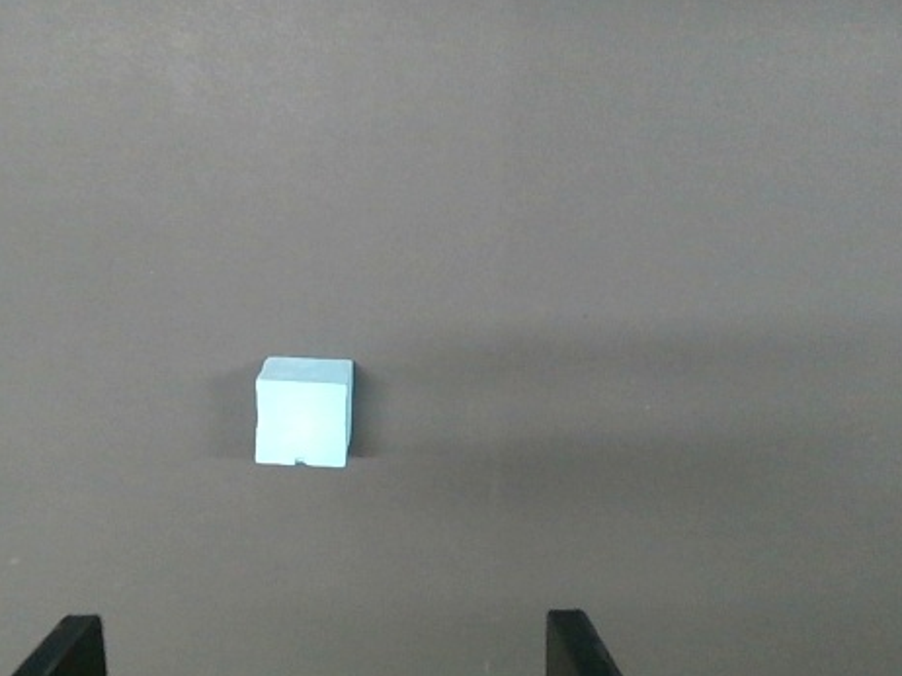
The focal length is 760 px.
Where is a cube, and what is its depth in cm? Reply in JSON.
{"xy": [301, 411], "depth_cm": 49.2}
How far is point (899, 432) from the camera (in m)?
0.562
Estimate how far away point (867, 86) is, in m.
0.497
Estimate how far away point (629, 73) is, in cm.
49.7
